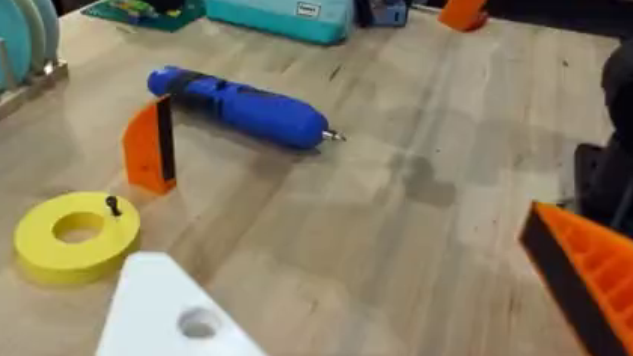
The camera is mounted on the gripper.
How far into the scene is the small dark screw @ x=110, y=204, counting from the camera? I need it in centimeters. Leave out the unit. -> 41.3
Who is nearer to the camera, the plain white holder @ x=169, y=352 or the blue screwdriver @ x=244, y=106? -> plain white holder
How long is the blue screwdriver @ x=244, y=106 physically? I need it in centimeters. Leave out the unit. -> 21.5
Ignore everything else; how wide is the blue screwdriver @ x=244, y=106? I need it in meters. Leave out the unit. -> 0.046
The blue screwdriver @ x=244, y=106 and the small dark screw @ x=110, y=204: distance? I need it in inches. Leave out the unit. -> 6.9
